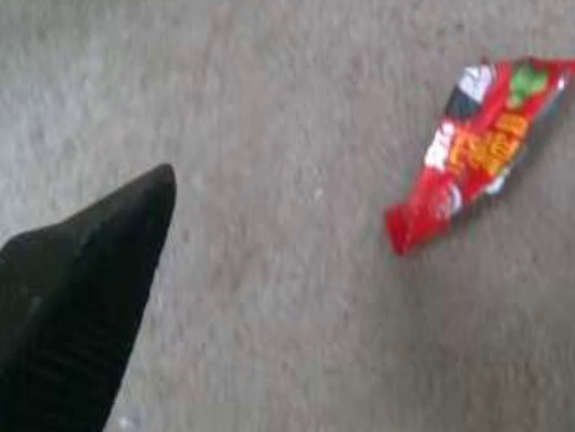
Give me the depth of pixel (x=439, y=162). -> 21.5 centimetres
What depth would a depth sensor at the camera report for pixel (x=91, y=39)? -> 26.1 centimetres
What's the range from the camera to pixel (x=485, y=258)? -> 21.4 centimetres
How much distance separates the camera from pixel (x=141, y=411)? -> 23.8 centimetres
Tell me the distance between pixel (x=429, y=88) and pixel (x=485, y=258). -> 5.3 centimetres
